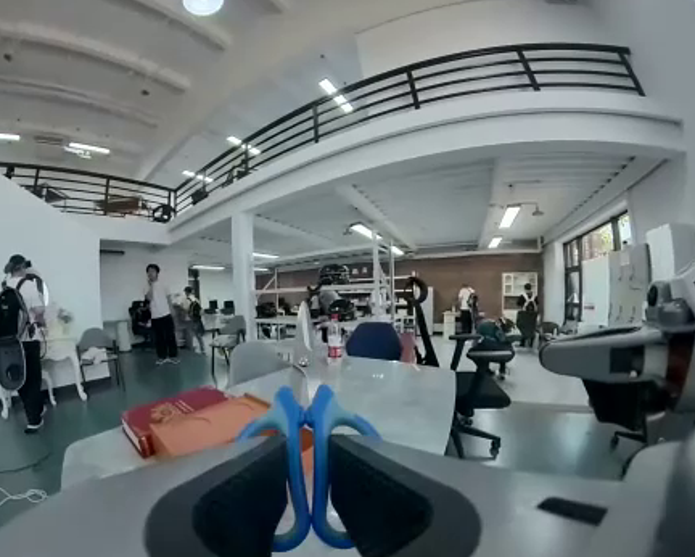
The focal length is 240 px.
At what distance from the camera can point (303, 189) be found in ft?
9.310

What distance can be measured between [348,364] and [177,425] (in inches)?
30.67

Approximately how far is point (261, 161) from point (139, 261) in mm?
3529

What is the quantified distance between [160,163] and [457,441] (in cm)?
758.3

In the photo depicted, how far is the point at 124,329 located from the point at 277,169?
4.504 m

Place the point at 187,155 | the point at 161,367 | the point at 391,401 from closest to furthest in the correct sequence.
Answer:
the point at 391,401 < the point at 161,367 < the point at 187,155

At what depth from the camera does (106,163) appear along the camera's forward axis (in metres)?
4.514

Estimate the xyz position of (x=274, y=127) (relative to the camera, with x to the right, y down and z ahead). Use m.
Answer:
(-1.013, -2.301, 3.345)

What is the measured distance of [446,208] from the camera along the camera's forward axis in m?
4.294

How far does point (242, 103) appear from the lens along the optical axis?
440.9 cm

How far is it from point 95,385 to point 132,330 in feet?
8.234

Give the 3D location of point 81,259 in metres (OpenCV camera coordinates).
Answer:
(-3.200, -0.384, 1.953)

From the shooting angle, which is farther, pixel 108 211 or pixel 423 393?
pixel 108 211

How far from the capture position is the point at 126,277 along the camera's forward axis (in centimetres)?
389.8

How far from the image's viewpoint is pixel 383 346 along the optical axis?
1.793 m

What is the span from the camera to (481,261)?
606.6 cm

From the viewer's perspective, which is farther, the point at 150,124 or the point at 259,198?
the point at 150,124

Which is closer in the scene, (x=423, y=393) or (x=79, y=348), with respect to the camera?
(x=423, y=393)

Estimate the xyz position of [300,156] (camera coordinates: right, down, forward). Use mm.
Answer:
(-519, -1450, 2754)

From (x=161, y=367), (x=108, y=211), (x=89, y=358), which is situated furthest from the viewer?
(x=108, y=211)

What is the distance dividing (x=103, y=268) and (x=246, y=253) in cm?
338.1

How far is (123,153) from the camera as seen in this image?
15.806 feet

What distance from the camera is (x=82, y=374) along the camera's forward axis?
1.649 m
